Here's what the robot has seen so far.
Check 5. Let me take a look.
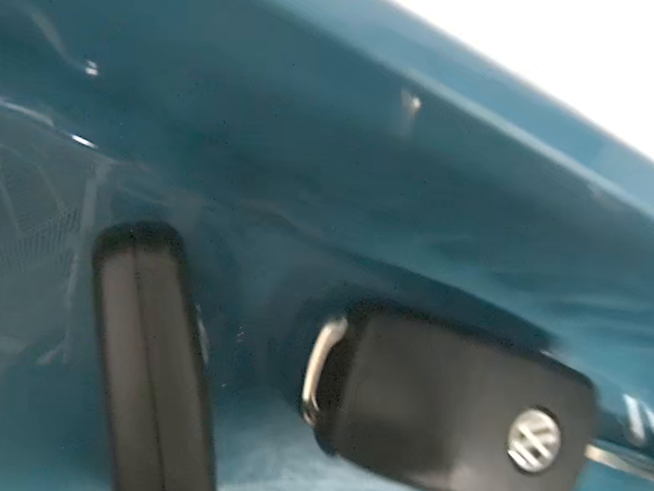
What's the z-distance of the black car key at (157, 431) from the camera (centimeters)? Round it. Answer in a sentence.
It's roughly 8 cm from the lens.
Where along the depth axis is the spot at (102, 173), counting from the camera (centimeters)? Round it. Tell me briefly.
Maybe 10 cm.
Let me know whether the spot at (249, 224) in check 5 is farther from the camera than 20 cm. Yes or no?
No
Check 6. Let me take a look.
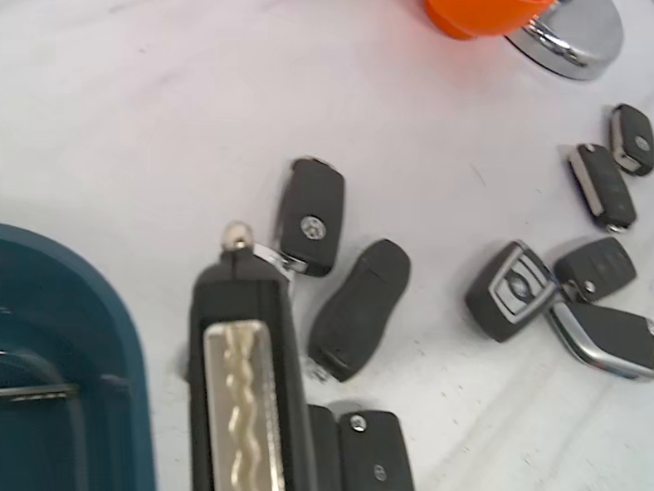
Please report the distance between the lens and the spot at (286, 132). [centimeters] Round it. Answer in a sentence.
That's 33 cm.
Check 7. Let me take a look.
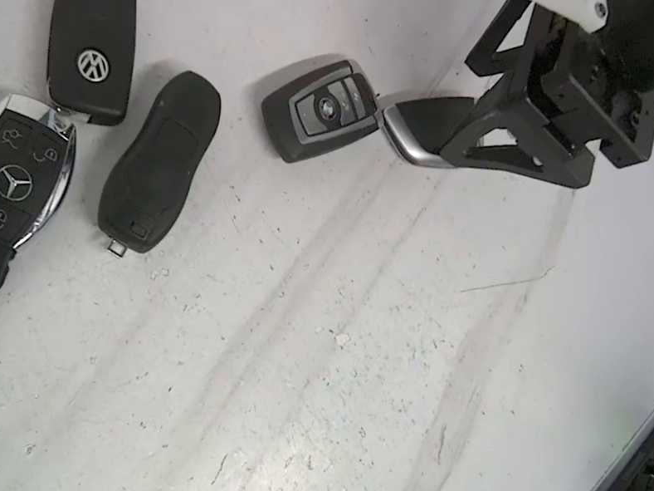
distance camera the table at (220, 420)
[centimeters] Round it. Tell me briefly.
About 25 cm.
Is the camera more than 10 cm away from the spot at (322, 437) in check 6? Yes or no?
Yes
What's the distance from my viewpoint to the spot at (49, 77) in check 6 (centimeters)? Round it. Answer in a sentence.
It's roughly 27 cm from the lens.
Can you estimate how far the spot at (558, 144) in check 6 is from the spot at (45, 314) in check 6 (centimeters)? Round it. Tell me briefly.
Roughly 39 cm in a straight line.
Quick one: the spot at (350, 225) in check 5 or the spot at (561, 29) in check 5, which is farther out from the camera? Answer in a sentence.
The spot at (561, 29) in check 5 lies farther out.
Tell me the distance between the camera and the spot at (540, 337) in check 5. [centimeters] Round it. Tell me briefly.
Somewhere near 13 cm.
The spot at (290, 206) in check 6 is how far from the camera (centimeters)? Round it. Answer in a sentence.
I'd estimate 28 cm.
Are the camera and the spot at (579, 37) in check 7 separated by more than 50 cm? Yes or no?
No
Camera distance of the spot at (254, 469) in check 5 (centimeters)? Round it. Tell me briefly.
Depth: 12 cm.
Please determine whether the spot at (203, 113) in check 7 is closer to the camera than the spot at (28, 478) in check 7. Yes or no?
No
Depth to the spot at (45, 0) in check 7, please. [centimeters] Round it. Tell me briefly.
Looks like 23 cm.
